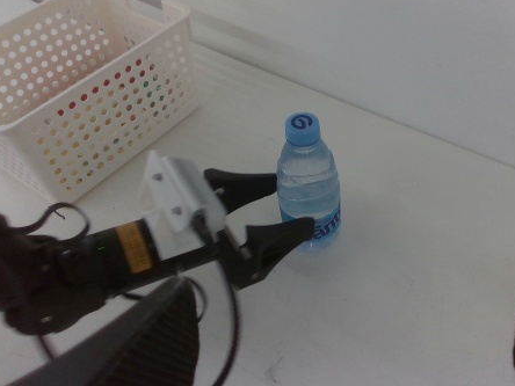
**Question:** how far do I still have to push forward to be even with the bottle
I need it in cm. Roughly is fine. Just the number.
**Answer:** 37

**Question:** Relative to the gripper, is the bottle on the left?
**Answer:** Yes

